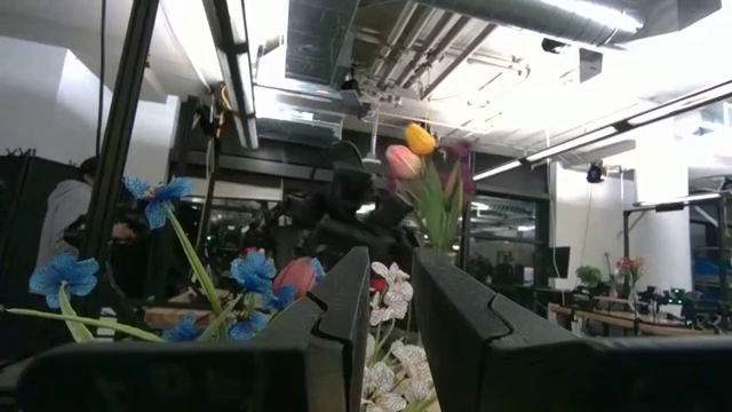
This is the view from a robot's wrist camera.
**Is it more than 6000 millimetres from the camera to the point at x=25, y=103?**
No

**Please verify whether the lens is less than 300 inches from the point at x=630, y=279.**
Yes

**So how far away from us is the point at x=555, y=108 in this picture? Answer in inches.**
I'd estimate 151.7 inches.

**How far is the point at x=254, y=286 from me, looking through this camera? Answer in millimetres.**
Roughly 280 millimetres.

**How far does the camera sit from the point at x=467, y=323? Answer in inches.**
Maybe 2.6 inches.

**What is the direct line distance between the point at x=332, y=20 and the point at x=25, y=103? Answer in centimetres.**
Roughly 257.5 centimetres in a straight line.

